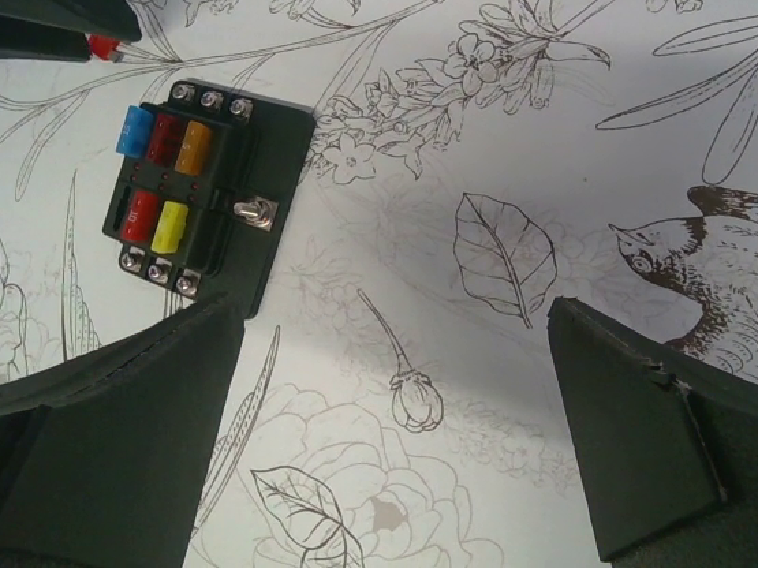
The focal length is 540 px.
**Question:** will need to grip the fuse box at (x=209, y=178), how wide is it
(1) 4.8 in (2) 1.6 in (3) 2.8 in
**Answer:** (3) 2.8 in

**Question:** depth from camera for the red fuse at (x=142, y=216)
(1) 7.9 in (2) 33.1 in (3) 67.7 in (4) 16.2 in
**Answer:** (1) 7.9 in

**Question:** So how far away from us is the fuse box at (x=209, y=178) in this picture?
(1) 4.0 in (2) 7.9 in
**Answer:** (2) 7.9 in

